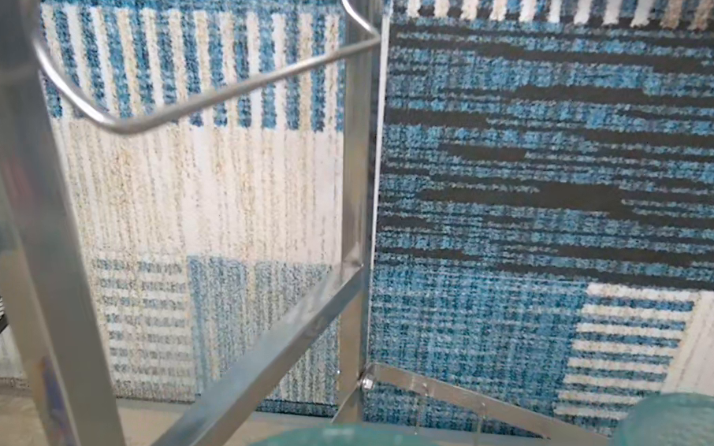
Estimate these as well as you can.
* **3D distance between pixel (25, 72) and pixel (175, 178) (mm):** 264
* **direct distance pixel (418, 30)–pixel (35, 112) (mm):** 244
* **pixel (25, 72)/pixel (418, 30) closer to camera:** pixel (25, 72)
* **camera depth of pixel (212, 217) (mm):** 353
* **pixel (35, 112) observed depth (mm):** 91
